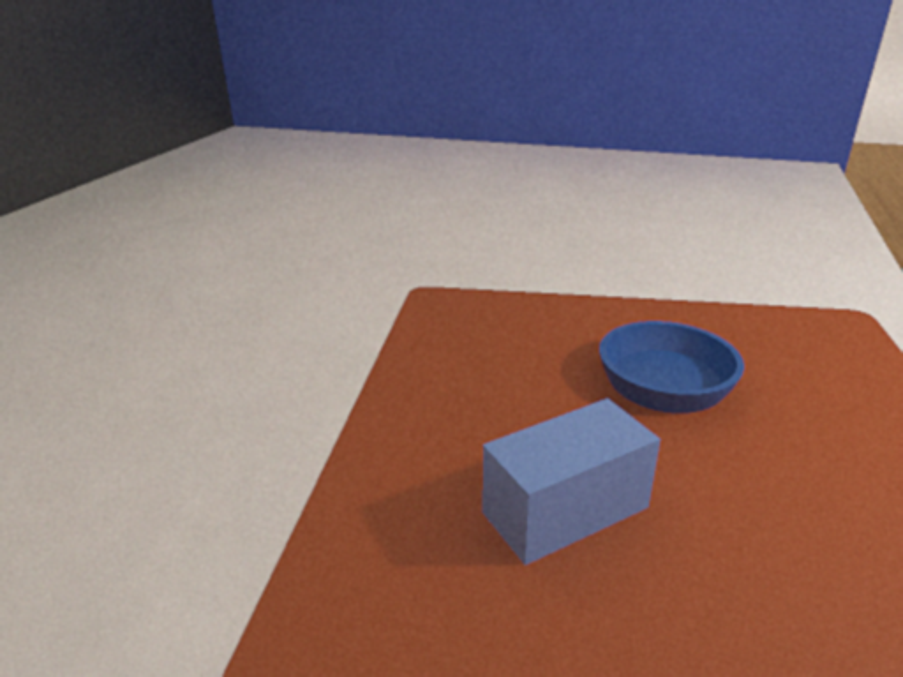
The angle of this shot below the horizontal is 30°.
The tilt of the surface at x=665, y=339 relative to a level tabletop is 68°.
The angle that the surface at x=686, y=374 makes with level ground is 0°.
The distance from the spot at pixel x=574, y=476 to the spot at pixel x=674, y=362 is 0.201 m.
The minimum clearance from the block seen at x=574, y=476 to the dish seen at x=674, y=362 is 0.060 m.
